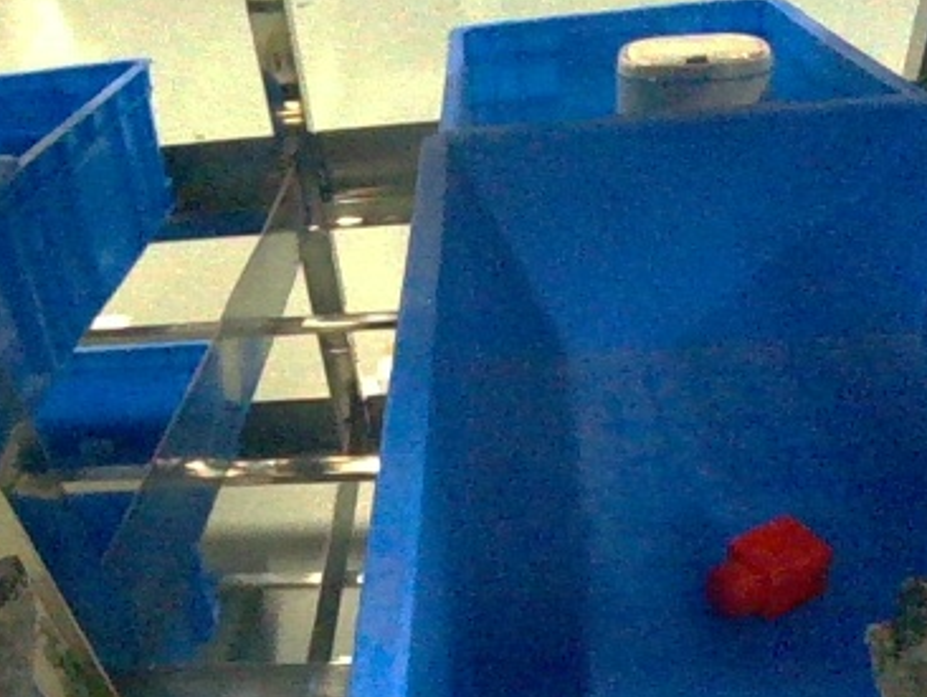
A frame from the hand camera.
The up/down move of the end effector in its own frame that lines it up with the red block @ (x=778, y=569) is 26 cm down.
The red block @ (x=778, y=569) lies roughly 43 cm from the fingertips.
